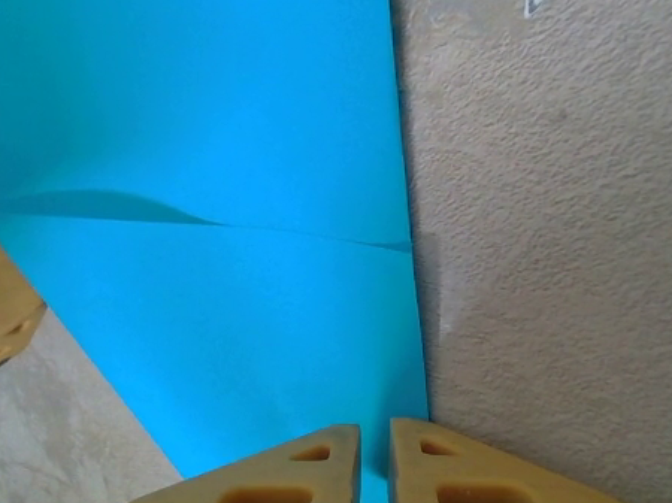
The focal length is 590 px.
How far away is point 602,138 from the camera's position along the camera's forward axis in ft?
0.207

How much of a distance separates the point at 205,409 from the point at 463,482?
7.2 cm

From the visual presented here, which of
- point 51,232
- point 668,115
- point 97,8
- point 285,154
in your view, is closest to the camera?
point 668,115

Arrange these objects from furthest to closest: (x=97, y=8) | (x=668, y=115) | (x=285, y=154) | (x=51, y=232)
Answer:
(x=51, y=232)
(x=97, y=8)
(x=285, y=154)
(x=668, y=115)

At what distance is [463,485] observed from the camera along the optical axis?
0.071m

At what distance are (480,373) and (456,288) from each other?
0.041ft

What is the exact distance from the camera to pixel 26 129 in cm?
16.3

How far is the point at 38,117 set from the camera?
156 mm

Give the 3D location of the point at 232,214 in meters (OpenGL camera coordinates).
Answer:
(-0.018, 0.007, -0.107)

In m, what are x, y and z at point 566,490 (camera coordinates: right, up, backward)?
(0.027, -0.028, -0.068)

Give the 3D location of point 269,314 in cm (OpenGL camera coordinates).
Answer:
(-1.2, -1.1, -10.7)

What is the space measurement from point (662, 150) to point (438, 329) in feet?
0.128

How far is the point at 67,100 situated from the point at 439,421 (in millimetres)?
114

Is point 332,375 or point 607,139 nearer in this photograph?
point 607,139

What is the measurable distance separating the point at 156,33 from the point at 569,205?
0.083 meters

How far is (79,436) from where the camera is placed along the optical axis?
0.189 metres

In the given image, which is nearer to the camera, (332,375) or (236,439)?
(332,375)

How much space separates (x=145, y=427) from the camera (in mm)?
149

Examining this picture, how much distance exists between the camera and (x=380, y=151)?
3.29 inches

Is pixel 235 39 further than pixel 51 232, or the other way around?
pixel 51 232

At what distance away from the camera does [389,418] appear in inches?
3.71

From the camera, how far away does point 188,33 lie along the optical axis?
104 millimetres
